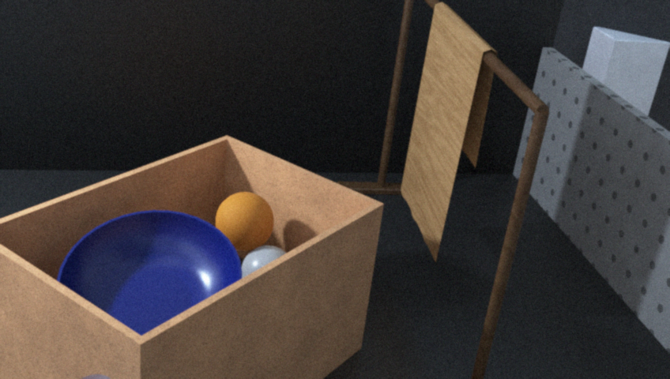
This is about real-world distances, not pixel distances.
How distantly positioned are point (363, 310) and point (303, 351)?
0.403ft

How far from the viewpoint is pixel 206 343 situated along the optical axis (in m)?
0.772

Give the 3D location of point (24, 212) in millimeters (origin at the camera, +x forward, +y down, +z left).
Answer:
(864, 24, 334)

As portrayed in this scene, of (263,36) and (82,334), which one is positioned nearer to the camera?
(82,334)

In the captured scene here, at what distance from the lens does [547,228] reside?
4.706 ft

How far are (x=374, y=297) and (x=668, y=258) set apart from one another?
1.385 ft

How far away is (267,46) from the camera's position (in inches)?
55.00

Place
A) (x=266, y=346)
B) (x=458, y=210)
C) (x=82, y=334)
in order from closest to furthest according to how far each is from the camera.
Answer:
(x=82, y=334), (x=266, y=346), (x=458, y=210)

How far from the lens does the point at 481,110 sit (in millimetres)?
1027

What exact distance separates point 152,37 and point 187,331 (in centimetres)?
74.2

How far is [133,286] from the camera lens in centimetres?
90.2

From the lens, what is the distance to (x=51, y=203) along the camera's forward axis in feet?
2.908

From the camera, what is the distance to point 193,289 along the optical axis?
0.905 m

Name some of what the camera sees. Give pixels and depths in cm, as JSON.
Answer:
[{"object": "bowl", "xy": [150, 266], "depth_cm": 92.2}]

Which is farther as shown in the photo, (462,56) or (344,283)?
(462,56)

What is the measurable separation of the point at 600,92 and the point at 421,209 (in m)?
0.383

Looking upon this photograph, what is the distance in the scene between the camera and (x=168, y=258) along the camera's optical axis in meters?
0.927

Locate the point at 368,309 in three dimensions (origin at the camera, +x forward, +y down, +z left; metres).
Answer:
(1.154, 0.172, -0.048)
